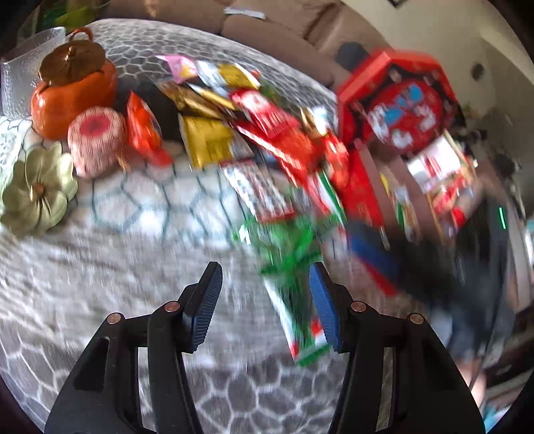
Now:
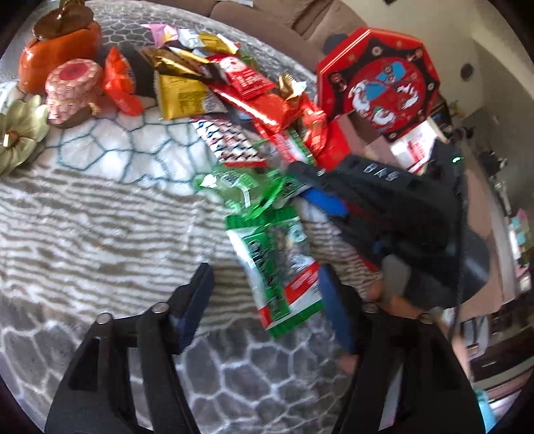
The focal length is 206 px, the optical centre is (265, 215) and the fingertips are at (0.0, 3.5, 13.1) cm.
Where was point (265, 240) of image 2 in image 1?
[294, 283]
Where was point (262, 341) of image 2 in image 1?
[290, 368]
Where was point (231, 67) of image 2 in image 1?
[255, 106]
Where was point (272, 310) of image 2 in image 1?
[299, 342]
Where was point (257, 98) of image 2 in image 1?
[282, 140]
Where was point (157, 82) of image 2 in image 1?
[182, 128]
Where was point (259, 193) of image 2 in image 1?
[291, 243]
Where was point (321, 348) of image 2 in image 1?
[338, 370]
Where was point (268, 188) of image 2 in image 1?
[299, 237]
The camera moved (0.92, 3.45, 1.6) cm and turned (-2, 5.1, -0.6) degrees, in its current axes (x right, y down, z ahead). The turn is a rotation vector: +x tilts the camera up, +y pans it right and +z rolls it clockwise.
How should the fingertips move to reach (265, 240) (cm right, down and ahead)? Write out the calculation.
Match in image 1: (294, 283)
Lens distortion: too large to triangulate
Estimated depth ≈ 14.8 cm
Right of the camera = (x - centre x) × depth / focal length = (265 - 265) × 14.8 / 206 = 0.0 cm
Down from the camera = (y - centre y) × depth / focal length = (240 - 215) × 14.8 / 206 = 1.8 cm
From the fingertips = (right, down, depth) - fingertips = (0.0, 1.8, 14.8) - (0.0, 3.5, 13.1) = (0.0, -1.7, 1.7) cm
Is that point where the fingertips would close? no
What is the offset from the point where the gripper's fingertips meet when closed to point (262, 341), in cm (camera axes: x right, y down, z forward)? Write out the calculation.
Match in image 1: (290, 368)
Lens distortion: too large to triangulate
Estimated depth ≈ 12.1 cm
Right of the camera ≈ -0.2 cm
Down from the camera ≈ 8.6 cm
From the fingertips = (right, down, depth) - fingertips = (-0.2, 8.6, 12.1) - (0.0, 3.5, 13.1) = (-0.2, 5.1, -1.0) cm
Is that point where the fingertips would close? no
